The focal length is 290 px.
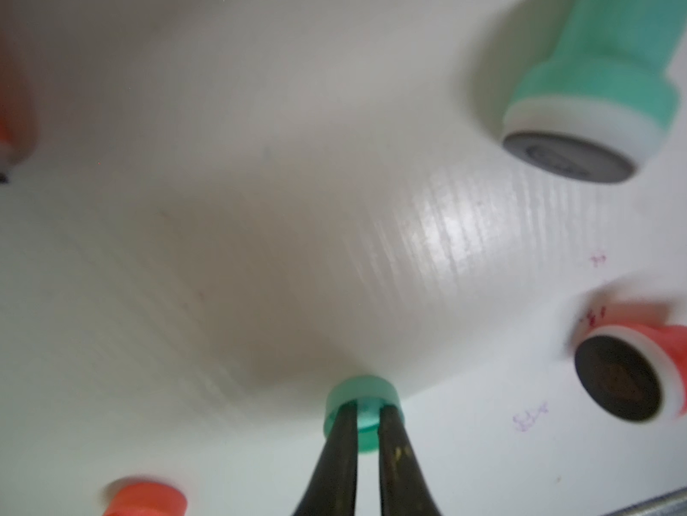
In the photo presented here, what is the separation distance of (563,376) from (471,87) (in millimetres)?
99

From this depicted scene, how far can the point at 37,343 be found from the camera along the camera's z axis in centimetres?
8.4

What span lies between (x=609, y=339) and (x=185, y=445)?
0.459 feet

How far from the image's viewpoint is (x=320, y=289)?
7.9 cm

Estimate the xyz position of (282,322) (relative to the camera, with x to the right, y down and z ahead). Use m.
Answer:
(-0.017, 0.017, 0.084)

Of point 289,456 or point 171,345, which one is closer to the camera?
point 171,345

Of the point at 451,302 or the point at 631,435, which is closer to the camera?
the point at 451,302

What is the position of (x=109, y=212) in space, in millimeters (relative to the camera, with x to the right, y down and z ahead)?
(-52, -10, 70)

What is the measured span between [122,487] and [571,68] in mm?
174

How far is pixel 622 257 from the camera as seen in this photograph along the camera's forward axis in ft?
0.253

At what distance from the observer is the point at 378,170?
6.6 cm

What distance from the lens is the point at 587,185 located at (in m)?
0.068

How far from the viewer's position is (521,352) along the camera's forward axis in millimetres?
91

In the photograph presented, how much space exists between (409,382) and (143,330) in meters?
0.080

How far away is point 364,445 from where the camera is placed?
0.309 feet

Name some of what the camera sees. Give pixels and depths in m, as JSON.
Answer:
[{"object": "table", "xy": [225, 245], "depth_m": 0.074}, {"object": "small green cap", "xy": [362, 388], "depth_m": 0.091}]

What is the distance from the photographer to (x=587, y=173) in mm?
55

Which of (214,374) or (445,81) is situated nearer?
(445,81)
